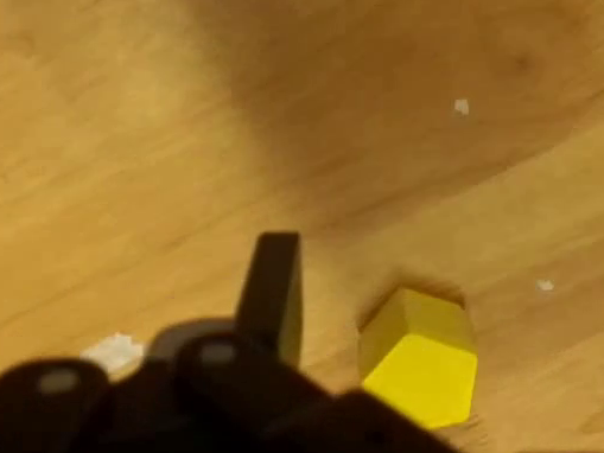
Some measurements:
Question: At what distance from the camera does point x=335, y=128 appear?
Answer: 31.5 centimetres, roughly.

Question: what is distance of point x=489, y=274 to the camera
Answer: Its depth is about 32.8 centimetres.

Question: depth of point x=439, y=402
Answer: The camera is 31.7 centimetres from point x=439, y=402.

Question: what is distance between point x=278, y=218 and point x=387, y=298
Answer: About 5.2 centimetres apart.

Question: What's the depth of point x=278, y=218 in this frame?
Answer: That's 32.6 centimetres.

